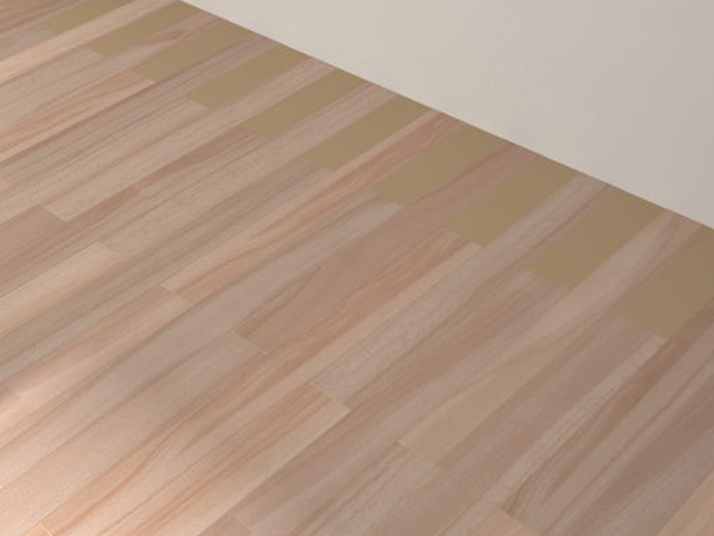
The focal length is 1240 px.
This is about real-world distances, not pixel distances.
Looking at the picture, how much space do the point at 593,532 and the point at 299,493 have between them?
378mm

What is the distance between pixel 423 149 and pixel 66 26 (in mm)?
964

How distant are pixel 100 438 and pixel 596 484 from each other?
0.68m

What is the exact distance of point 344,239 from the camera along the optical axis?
211 centimetres

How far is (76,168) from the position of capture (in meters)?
2.31

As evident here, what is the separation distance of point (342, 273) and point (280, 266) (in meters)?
0.10

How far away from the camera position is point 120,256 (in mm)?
2097

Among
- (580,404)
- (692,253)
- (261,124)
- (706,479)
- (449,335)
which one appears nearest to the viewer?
(706,479)

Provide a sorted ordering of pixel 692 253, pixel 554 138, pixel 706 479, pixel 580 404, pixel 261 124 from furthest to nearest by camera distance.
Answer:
pixel 261 124 → pixel 554 138 → pixel 692 253 → pixel 580 404 → pixel 706 479

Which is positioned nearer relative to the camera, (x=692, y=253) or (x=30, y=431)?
(x=30, y=431)

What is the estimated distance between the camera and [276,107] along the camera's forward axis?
8.05 ft

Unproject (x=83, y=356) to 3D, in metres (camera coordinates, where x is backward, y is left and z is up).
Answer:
(-1.91, 0.42, -0.13)

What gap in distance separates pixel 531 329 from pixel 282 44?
3.36 feet

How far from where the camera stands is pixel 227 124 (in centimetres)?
241

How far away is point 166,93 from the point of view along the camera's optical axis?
2511mm

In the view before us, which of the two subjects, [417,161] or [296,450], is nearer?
[296,450]

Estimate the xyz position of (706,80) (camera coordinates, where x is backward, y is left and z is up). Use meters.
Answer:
(-1.96, -0.55, 0.30)

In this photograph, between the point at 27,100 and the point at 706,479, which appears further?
the point at 27,100

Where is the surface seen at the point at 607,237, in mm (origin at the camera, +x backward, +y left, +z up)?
(-2096, -416, 54)

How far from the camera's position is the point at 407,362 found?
1.88m

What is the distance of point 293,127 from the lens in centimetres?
239

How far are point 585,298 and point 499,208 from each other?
0.87ft

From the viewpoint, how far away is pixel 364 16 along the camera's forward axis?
243 centimetres
